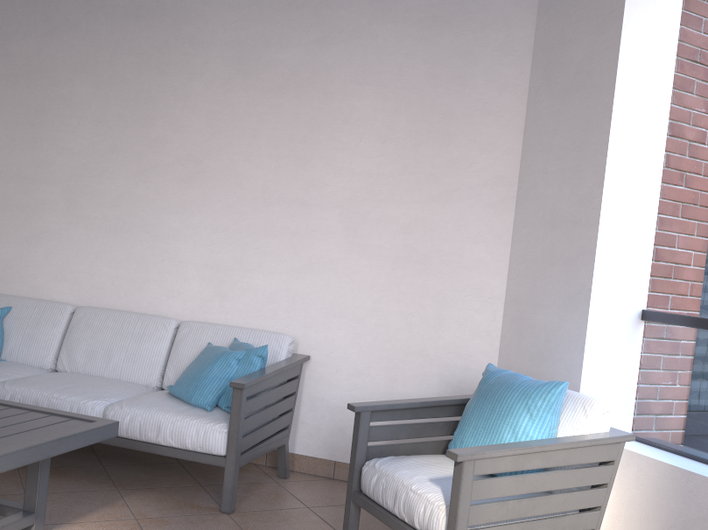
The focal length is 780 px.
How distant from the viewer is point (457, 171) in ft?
13.1

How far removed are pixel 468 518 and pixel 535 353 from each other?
1.30 metres

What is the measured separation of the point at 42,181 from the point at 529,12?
2.99 meters

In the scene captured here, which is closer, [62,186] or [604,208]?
[604,208]

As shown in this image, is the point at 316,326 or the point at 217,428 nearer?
the point at 217,428

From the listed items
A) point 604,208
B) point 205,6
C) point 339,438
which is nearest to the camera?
point 604,208

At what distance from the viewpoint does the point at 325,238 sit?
165 inches

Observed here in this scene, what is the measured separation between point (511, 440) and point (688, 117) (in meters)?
1.81

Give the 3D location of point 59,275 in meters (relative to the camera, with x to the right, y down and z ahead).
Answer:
(-1.78, 0.06, 4.71)

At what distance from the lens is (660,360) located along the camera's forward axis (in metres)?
3.44

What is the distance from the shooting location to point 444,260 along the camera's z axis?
400 centimetres

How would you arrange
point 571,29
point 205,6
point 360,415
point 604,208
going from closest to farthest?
1. point 360,415
2. point 604,208
3. point 571,29
4. point 205,6

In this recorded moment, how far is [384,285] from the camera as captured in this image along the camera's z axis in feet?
13.4

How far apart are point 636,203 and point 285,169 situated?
1847 mm

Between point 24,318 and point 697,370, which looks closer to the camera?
point 697,370

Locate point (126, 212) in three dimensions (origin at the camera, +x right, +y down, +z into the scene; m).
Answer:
(-1.33, -0.30, 4.57)

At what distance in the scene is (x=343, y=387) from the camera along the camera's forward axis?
4.15 meters

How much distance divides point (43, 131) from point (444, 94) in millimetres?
2462

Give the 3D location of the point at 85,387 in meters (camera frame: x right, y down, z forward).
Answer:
(-1.34, 0.61, 3.87)

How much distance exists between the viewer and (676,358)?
3.37 m

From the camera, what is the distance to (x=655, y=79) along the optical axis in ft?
11.4

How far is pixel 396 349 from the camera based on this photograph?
4068mm

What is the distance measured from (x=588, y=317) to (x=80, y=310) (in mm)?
2786
